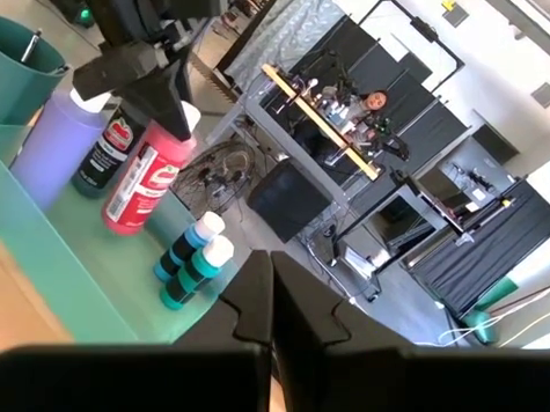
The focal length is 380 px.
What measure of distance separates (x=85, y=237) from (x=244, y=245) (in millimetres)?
2067

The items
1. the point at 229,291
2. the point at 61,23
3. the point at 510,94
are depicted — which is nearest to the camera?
the point at 229,291

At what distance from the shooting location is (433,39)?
343.6 centimetres

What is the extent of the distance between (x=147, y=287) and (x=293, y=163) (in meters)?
2.542

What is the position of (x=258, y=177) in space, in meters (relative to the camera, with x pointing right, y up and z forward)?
(-0.145, 0.240, 3.167)

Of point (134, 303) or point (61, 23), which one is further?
point (61, 23)

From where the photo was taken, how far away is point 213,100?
4246 millimetres

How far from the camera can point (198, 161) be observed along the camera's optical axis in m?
2.163

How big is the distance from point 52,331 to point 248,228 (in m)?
2.355

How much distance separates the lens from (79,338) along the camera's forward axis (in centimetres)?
30.3

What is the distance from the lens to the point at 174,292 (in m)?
0.407

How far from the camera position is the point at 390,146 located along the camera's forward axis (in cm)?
338.4

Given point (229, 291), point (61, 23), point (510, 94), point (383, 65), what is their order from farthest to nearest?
1. point (510, 94)
2. point (383, 65)
3. point (61, 23)
4. point (229, 291)

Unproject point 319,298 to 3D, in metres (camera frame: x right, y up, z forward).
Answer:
(0.009, -0.018, 0.077)

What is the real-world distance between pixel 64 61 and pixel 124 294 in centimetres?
24.8

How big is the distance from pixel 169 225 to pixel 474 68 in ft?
17.781

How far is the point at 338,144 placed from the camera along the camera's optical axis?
2.930 metres

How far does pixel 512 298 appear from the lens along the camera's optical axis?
5.092 metres

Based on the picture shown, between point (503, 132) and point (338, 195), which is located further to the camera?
point (503, 132)

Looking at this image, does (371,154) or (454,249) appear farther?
(454,249)

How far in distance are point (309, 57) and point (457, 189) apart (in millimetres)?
2661

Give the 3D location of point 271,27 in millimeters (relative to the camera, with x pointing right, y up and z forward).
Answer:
(-55, 2326, 4869)

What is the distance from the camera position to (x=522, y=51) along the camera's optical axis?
15.813ft
